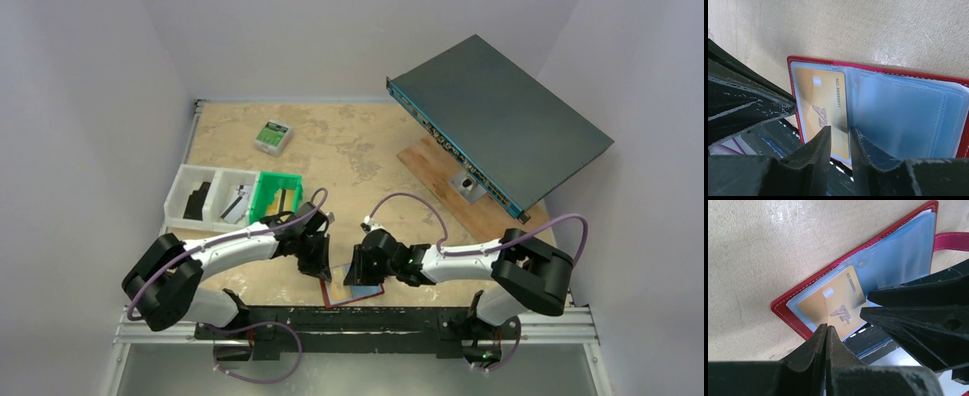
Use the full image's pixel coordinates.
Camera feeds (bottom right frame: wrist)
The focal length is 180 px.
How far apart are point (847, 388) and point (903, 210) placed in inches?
5.69

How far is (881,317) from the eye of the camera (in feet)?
0.475

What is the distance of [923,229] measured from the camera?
0.495ft

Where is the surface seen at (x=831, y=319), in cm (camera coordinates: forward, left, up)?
(16.8, 0.7, -2.0)

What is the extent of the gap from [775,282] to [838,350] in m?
0.068

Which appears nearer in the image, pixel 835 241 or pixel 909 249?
pixel 835 241

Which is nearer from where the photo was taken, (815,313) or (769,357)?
(815,313)

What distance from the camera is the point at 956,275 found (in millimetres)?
123

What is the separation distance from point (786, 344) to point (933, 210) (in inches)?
7.15

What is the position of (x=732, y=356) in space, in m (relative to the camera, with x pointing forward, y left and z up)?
(0.150, 0.092, -0.051)

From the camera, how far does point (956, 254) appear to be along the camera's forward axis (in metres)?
0.222

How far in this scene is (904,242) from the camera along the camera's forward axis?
0.494ft

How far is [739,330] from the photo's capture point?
13.6 centimetres

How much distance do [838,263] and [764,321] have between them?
0.076 meters

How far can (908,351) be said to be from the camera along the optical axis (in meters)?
0.154

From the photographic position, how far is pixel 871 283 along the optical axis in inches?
6.49

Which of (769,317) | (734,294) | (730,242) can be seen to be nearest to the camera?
(730,242)

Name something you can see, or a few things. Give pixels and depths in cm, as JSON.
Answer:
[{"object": "card holder", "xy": [791, 318], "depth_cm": 14.9}]
